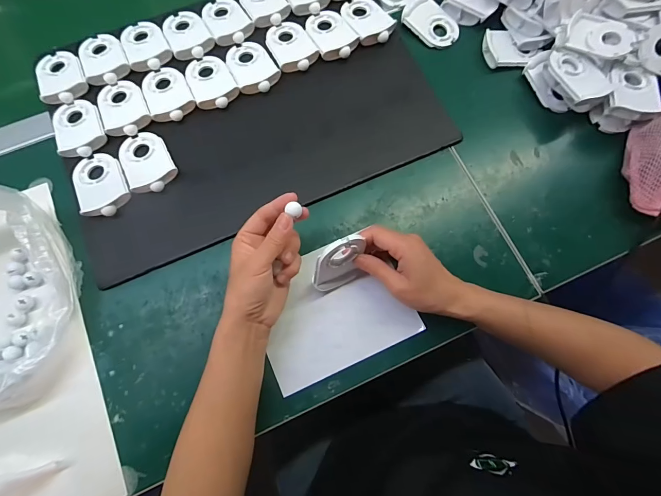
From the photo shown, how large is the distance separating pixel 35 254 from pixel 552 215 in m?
0.591

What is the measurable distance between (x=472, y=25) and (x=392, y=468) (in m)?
0.586

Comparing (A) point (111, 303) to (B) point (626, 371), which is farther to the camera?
(A) point (111, 303)

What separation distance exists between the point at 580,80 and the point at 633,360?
33.2 cm

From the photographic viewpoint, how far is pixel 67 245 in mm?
404

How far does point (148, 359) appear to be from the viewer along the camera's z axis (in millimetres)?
376

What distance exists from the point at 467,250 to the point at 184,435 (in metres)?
0.357

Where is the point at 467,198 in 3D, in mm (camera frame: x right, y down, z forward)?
(174, -62, 432)

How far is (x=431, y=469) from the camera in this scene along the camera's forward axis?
316 mm

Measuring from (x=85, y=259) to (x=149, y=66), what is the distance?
271mm

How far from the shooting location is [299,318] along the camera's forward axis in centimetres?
38.7

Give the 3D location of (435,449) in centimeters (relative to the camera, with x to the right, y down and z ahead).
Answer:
(10.8, 20.6, 34.8)

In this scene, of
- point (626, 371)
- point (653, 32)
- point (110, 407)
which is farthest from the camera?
point (653, 32)

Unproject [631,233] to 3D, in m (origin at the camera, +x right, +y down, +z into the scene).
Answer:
(0.360, -0.018, 0.407)

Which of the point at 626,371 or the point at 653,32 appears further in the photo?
the point at 653,32

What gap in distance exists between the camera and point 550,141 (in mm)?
459

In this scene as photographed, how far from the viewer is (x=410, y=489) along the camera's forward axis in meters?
0.301

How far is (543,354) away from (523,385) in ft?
2.353

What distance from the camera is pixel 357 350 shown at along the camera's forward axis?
14.93 inches

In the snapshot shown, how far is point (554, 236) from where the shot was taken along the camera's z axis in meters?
0.416

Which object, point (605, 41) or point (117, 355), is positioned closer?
point (117, 355)

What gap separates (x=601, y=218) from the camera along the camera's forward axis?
1.363ft

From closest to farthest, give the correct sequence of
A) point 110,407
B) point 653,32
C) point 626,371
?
point 626,371
point 110,407
point 653,32
